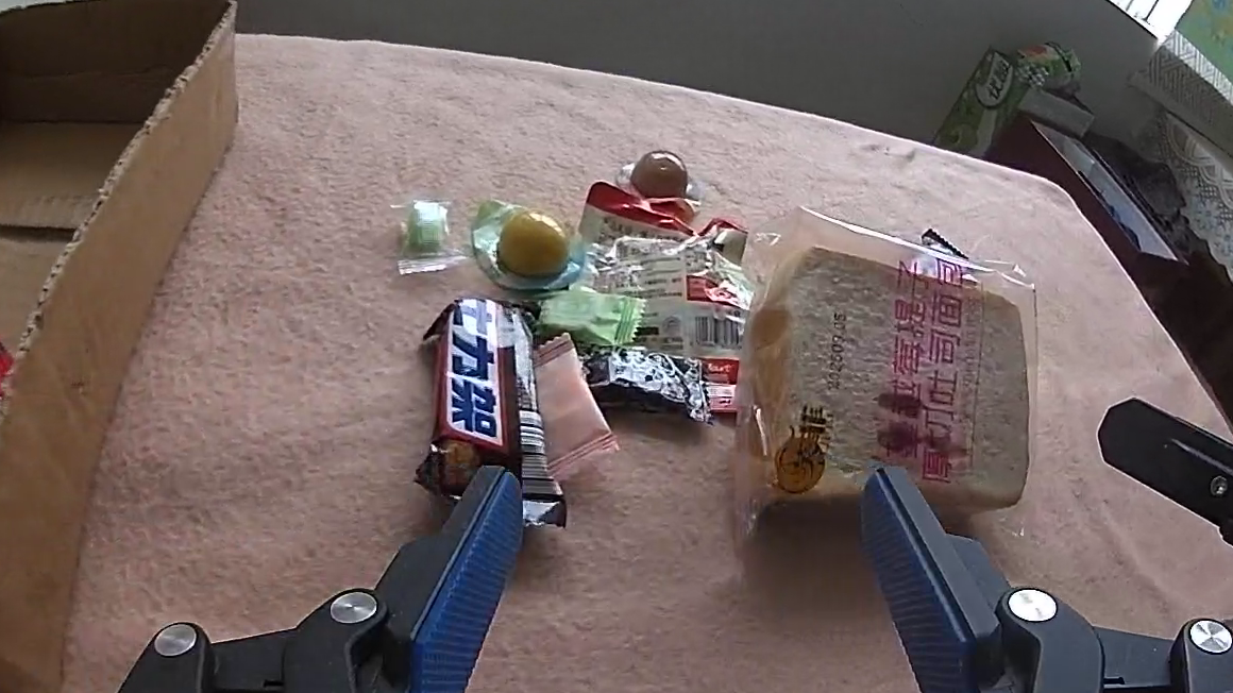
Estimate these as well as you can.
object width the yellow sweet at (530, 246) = 1.1 inches.
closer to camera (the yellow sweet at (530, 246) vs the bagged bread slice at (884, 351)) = The bagged bread slice.
